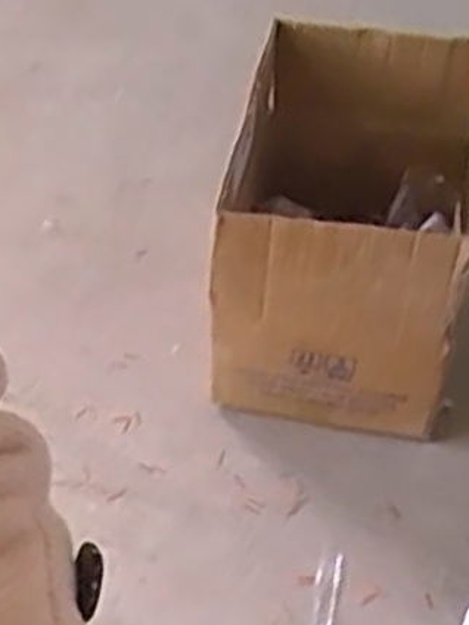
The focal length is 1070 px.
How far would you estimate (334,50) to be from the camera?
137.5cm

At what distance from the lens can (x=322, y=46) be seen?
1374mm

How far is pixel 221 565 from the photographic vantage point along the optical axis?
1188 millimetres

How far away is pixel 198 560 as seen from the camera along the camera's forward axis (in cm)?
119.2

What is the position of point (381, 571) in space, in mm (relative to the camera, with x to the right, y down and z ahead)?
(165, 290, 1190)

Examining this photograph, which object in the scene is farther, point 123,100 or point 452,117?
point 123,100

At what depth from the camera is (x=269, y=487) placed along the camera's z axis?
1.269 meters

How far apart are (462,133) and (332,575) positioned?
57.0 cm

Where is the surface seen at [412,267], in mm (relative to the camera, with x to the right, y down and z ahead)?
(182, -45, 1132)

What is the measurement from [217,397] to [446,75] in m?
0.469

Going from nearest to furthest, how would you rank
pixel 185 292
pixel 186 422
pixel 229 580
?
pixel 229 580
pixel 186 422
pixel 185 292

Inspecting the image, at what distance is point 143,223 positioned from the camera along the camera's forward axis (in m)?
1.592

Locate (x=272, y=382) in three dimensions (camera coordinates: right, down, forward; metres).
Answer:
(0.045, 0.084, 1.278)

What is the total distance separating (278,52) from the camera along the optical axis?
139.0cm

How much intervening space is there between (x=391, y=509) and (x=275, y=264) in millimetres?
317

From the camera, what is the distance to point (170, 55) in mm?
1938

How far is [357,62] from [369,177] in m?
0.145

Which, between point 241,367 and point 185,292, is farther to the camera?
point 185,292

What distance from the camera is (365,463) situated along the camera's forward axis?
1.283 metres

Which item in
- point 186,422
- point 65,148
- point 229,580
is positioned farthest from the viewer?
point 65,148

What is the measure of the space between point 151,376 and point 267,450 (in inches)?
7.87

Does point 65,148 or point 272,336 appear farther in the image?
point 65,148

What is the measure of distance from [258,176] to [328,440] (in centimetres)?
39.1
